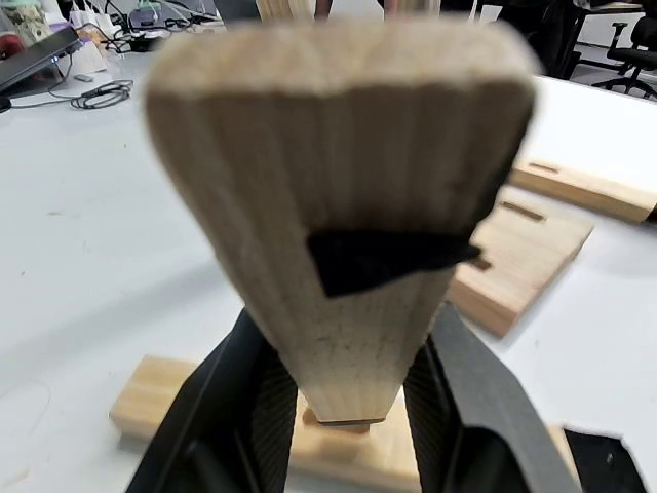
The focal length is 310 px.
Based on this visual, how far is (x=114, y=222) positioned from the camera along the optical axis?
287 millimetres

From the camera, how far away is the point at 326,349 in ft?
0.205

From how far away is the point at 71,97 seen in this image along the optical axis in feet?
1.839

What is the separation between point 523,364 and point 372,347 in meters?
0.161

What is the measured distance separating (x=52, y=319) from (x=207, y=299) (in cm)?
9.9

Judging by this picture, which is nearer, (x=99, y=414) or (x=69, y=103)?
(x=99, y=414)

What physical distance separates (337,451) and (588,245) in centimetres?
26.6

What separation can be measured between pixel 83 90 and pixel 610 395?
2.891 feet

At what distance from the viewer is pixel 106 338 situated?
0.196 m

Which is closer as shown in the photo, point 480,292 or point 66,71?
point 480,292

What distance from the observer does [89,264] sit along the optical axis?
246mm

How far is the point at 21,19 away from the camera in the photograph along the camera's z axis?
0.713m

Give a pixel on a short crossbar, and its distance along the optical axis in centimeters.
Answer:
(339, 205), 3.9 centimeters

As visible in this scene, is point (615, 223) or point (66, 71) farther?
point (66, 71)

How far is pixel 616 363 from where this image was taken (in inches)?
7.14

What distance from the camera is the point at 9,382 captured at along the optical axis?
174mm

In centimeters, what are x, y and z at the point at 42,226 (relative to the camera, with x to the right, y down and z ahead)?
(-27.1, -3.7, 28.3)

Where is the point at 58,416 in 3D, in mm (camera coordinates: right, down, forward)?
(-147, 77, 161)
